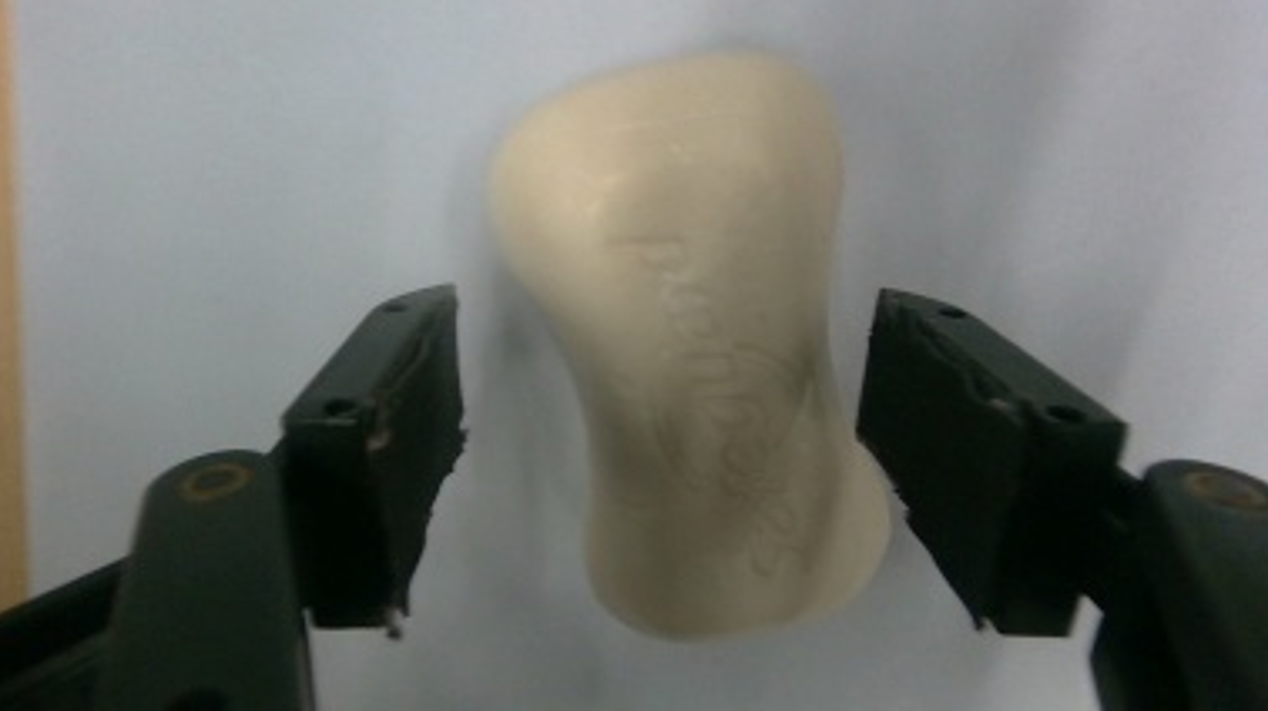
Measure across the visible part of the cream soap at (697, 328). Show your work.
Physical span ≈ 9.2 cm
Opposite edges: (639, 64), (764, 628)
Apparent span = √((764 − 639)² + (628 − 64)²) = 578 px
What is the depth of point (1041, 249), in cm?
13.3
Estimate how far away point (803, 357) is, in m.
0.108
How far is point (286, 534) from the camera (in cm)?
6.1
